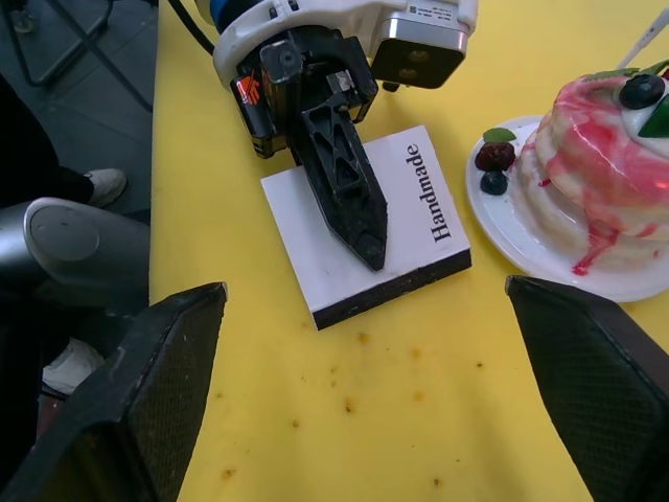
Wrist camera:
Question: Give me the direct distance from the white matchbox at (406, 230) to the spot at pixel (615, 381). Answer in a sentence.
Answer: In the real scene, the white matchbox at (406, 230) and the spot at pixel (615, 381) are separated by 129 millimetres, point to point.

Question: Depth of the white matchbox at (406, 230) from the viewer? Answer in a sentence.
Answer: In this image, the depth of the white matchbox at (406, 230) is roughly 190 millimetres.

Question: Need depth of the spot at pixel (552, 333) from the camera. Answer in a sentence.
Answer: The camera is separated from the spot at pixel (552, 333) by 84 millimetres.

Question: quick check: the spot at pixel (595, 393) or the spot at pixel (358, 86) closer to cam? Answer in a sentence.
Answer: The nearer to the camera, of the spot at pixel (595, 393) and the spot at pixel (358, 86), is the spot at pixel (595, 393).

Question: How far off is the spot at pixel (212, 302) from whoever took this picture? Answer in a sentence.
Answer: In this image, the depth of the spot at pixel (212, 302) is roughly 94 millimetres.

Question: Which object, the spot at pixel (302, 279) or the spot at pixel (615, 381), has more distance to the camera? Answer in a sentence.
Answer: In this photo, of the spot at pixel (302, 279) and the spot at pixel (615, 381), the more distant one is the spot at pixel (302, 279).

